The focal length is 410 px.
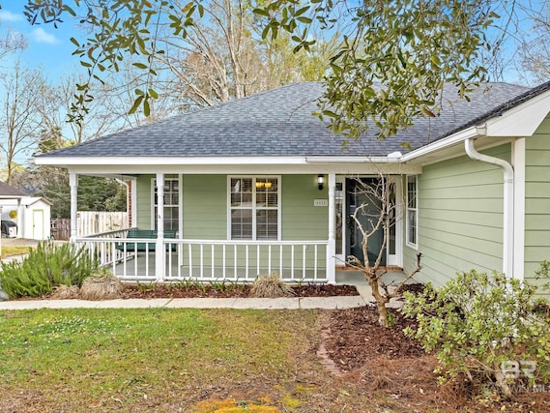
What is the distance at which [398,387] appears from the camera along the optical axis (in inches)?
139

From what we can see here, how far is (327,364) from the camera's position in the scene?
13.9 feet

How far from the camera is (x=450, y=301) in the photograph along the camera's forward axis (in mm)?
3791

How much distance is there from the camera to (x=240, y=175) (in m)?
9.54

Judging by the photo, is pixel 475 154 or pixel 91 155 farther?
pixel 91 155

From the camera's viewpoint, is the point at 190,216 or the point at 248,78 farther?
the point at 248,78

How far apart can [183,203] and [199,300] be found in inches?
128

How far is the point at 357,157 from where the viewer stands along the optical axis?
770 centimetres

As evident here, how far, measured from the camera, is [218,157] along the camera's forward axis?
789 centimetres

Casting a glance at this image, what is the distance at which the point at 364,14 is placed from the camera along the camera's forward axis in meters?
3.47

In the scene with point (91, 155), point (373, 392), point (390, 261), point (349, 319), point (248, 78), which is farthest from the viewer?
point (248, 78)

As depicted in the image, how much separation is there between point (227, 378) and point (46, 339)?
2.62 m

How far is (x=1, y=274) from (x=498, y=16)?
27.4 feet

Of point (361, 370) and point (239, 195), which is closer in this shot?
point (361, 370)

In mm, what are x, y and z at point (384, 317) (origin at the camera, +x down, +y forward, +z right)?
(1413, 5270, 1387)

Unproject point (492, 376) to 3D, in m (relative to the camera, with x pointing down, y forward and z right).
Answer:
(1.40, 3.42, 1.79)

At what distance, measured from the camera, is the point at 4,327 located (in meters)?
5.51

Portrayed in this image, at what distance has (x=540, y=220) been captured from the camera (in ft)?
14.4

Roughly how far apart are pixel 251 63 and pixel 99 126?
886cm

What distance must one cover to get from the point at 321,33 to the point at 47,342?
476cm

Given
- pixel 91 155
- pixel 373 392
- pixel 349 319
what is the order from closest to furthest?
pixel 373 392 < pixel 349 319 < pixel 91 155

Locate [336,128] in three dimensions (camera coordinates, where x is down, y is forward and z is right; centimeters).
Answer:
(-72, 382, 57)

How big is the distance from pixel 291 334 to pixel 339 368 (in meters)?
1.17
